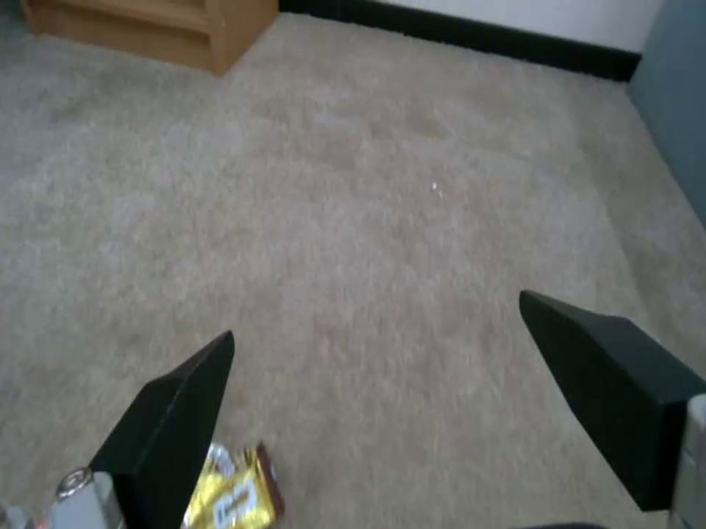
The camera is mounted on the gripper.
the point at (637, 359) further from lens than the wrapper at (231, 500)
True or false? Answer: False
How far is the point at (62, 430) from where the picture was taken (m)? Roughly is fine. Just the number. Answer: 0.28
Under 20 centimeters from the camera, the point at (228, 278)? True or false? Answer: False
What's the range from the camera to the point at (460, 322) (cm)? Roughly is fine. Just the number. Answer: 38
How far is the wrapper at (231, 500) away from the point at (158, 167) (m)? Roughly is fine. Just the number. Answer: 0.37
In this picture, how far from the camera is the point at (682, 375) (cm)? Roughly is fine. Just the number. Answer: 8
